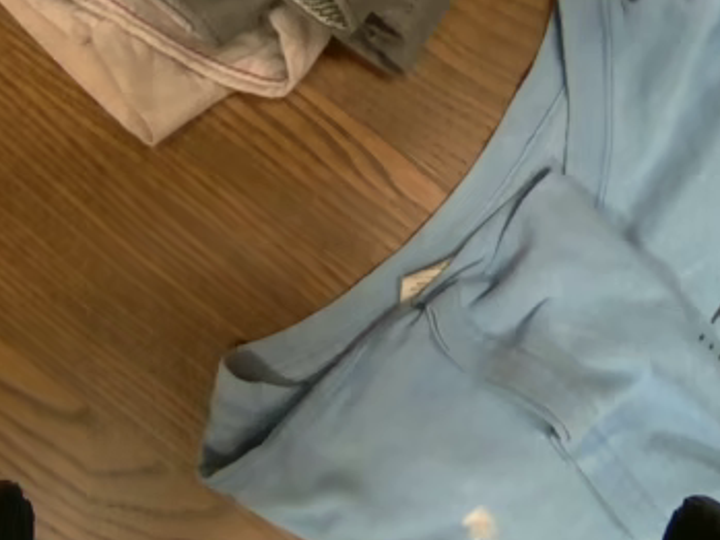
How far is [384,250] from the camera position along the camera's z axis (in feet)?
0.910

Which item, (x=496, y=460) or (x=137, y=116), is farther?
(x=496, y=460)

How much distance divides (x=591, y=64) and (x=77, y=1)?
0.659 ft

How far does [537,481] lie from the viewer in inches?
10.87

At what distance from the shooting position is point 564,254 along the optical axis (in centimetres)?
27.2

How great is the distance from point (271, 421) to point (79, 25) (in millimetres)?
172

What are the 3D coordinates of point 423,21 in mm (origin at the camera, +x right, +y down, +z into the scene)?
(23, -88, 239)

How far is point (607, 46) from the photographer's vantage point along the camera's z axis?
0.895 ft

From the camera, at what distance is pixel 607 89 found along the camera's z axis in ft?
0.900

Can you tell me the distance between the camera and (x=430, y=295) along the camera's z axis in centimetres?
27.5

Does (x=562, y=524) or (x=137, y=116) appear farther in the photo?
(x=562, y=524)

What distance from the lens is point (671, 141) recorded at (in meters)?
0.277

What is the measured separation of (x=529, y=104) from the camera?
0.276m

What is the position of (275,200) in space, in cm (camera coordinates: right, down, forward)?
(-3.5, -2.8, 27.6)

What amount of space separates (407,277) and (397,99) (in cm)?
7.3

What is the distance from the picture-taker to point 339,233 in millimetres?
277

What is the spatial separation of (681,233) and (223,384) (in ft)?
0.646

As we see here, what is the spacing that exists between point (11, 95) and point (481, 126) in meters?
0.193

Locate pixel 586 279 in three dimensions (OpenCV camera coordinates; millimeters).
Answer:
(92, 4, 272)

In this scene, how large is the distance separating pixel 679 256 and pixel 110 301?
0.236 metres

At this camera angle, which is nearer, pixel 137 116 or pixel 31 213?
pixel 137 116
